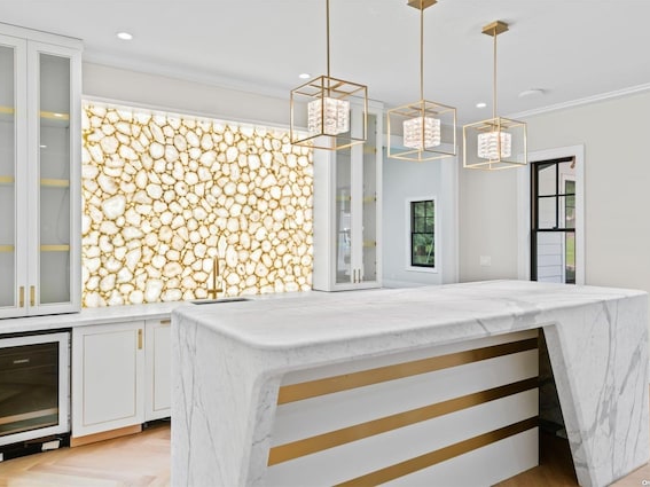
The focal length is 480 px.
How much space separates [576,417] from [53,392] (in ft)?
10.0

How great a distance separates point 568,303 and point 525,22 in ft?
6.23

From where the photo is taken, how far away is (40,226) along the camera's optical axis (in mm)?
3251

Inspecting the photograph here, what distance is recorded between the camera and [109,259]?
3.82 meters

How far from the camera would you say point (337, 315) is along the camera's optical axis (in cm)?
193

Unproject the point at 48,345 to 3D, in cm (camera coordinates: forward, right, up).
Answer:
(307, -177, -65)

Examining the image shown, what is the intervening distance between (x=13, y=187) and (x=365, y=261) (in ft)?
10.1

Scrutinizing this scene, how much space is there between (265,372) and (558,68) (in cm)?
379

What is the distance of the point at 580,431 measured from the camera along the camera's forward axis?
2340 millimetres

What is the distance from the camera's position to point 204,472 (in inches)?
69.9

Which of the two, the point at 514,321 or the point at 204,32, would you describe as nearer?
the point at 514,321

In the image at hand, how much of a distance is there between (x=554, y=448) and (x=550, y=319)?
1.05m

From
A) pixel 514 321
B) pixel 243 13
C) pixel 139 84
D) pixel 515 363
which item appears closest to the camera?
pixel 514 321

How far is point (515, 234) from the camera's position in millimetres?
5681

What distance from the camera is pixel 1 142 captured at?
10.2 feet

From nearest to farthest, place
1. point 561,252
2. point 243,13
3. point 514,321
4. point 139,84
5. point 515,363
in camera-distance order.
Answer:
point 514,321 < point 515,363 < point 243,13 < point 139,84 < point 561,252

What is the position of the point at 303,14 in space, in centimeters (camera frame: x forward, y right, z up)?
(298, -13, 141)

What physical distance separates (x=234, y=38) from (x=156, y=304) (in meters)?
2.15

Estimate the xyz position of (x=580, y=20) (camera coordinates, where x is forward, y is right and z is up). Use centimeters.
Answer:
(311, 163, 142)

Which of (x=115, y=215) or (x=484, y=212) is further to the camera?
(x=484, y=212)

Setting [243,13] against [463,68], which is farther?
[463,68]

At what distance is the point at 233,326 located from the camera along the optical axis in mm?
1680

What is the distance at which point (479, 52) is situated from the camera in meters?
3.63
